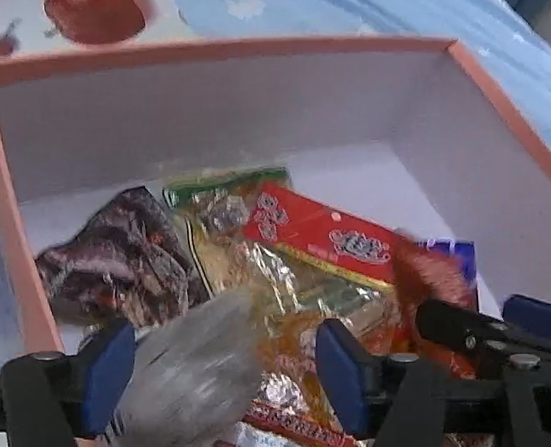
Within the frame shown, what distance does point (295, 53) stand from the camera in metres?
0.316

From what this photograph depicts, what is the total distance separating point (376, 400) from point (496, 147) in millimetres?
329

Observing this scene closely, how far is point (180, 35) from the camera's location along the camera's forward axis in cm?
44.1

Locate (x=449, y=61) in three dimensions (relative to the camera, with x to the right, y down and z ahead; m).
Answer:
(0.134, -0.121, 0.393)

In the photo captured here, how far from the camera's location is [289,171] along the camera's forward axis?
1.319 feet

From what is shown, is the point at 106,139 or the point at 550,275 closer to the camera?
the point at 106,139

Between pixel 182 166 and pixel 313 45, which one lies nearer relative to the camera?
pixel 313 45

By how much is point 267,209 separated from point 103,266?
115mm

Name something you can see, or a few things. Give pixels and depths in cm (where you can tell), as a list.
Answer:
- clear crinkly packet (199, 365)
- salmon-rimmed box (230, 50): 28.8 cm

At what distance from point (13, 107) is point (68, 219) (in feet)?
0.305

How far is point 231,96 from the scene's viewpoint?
1.047 ft

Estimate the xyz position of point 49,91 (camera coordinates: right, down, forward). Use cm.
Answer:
(-10.7, -6.3, 24.2)

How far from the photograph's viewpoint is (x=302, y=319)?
12.13 inches

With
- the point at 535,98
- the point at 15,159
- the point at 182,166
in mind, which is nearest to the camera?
the point at 15,159

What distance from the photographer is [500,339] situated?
19.1 cm

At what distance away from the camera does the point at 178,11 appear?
458 millimetres

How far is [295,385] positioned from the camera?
0.278 meters

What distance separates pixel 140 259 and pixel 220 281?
1.97 inches
